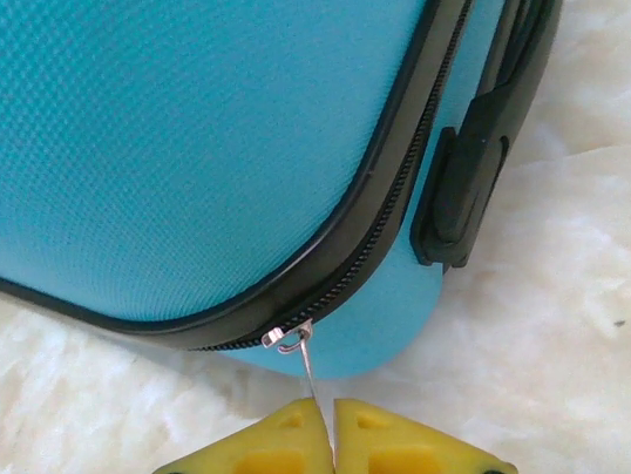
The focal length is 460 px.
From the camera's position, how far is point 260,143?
0.07 metres

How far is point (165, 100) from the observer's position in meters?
0.06

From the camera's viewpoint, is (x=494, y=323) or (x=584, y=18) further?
(x=584, y=18)

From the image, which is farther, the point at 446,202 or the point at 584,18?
the point at 584,18

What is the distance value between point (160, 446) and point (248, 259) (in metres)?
0.17

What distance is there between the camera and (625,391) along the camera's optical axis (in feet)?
0.51

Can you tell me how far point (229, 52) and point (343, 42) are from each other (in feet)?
0.07

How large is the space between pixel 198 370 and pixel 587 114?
23.2 cm

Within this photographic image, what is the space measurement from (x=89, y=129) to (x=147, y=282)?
0.120 ft

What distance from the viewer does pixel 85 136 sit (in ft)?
0.20

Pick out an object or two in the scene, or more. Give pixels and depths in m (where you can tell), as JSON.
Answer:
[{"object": "black zipper band", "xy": [388, 185]}, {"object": "slider", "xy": [286, 338]}, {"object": "black side handle", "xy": [470, 185], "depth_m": 0.124}]

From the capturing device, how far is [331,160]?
0.277 ft

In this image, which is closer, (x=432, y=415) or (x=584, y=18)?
(x=432, y=415)

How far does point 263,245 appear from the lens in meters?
0.09

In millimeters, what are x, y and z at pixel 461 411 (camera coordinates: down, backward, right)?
(67, -174, 56)

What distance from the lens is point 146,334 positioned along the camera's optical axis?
106 millimetres

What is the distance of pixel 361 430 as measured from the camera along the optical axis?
0.08 metres

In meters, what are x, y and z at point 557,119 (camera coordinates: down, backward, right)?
(-0.059, -0.229, 0.122)
